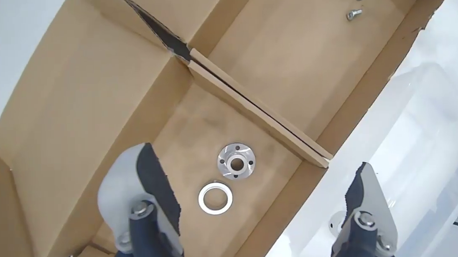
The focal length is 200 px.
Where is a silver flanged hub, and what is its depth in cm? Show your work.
Position in the image: (237, 160)
Opposite edges: (217, 161), (255, 161)
Apparent size = 255 - 217 = 38 px
True size ≈ 5.6 cm
Depth = focal length × true size / apparent size = 200 × 5.6 / 38 = 29.5 cm
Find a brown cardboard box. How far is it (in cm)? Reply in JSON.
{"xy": [190, 44], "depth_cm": 20.9}
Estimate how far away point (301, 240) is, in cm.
34.4
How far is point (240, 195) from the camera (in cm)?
31.1
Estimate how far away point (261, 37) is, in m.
0.276
